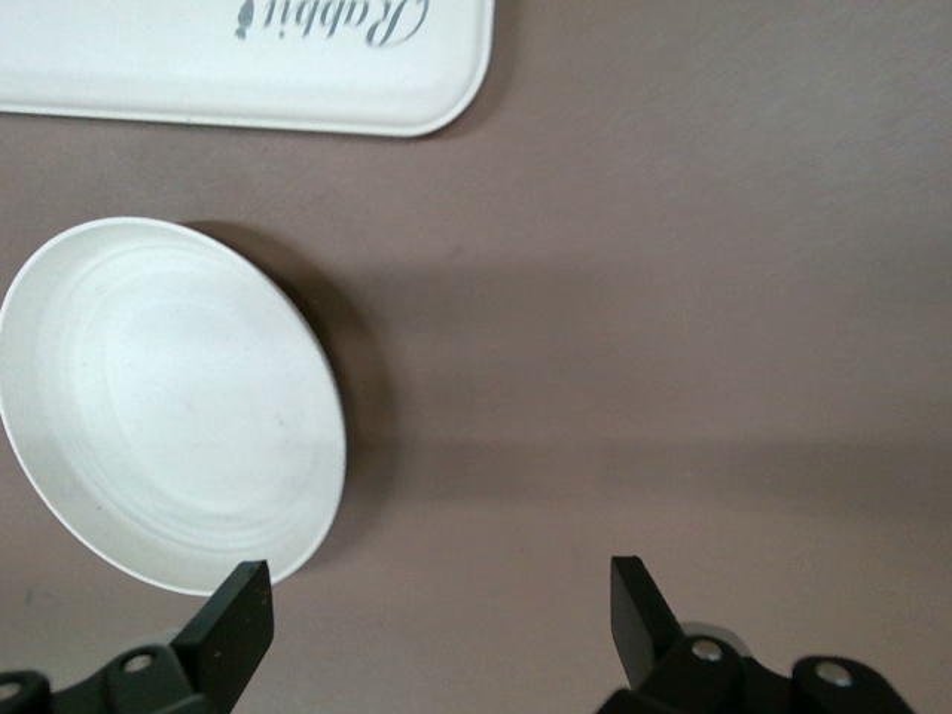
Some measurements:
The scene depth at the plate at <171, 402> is 304 mm.
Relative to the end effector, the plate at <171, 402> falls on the left.
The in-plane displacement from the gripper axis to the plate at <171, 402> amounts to 152 mm to the left and 20 mm up.
